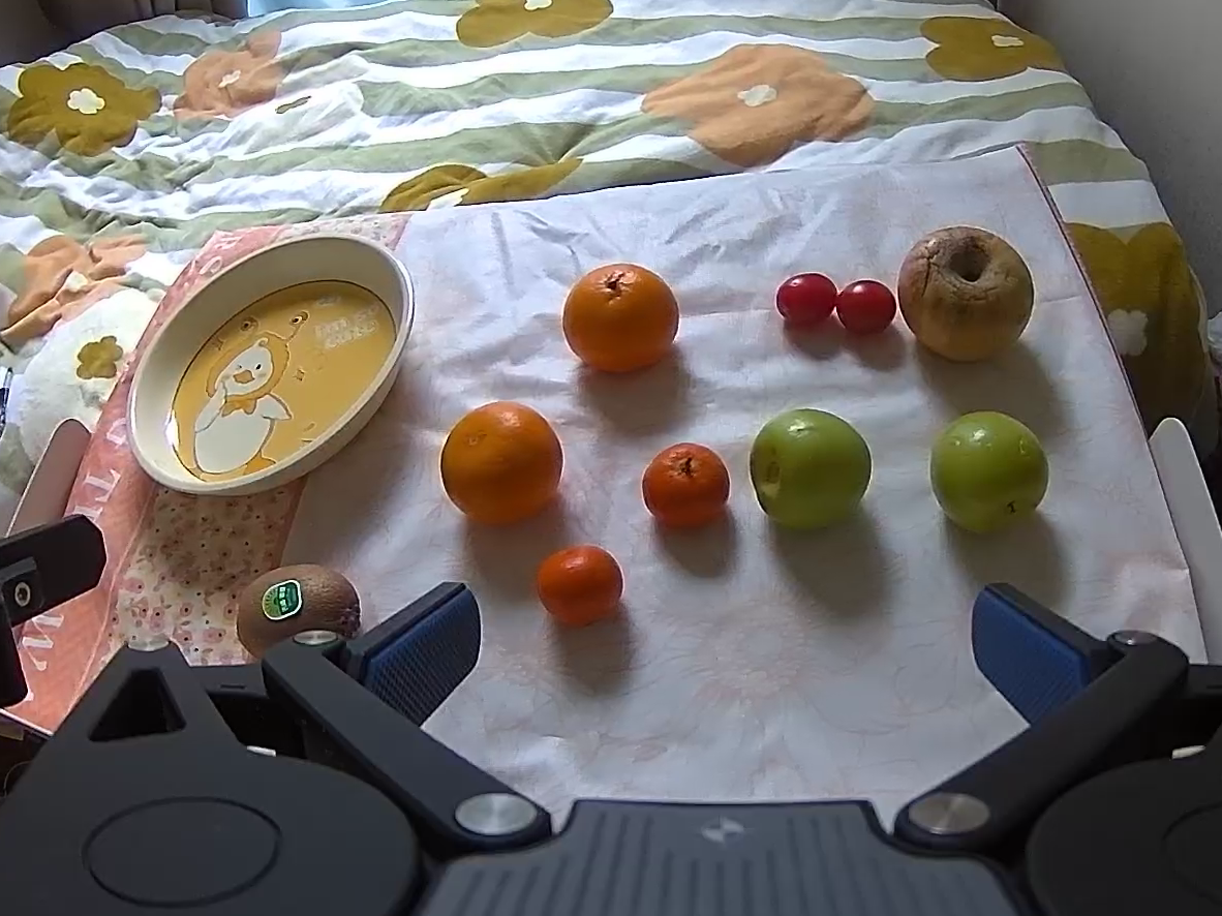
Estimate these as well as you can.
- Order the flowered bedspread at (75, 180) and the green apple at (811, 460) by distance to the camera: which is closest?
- Between the flowered bedspread at (75, 180) and the green apple at (811, 460), the one closer to the camera is the green apple.
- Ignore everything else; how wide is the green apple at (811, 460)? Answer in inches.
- The green apple at (811, 460) is approximately 2.1 inches in width.
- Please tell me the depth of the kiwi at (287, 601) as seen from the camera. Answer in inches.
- From where the picture was taken, the kiwi at (287, 601) is about 11.4 inches away.
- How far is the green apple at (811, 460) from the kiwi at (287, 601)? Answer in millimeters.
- Straight-line distance, the green apple at (811, 460) to the kiwi at (287, 601): 237 millimeters.
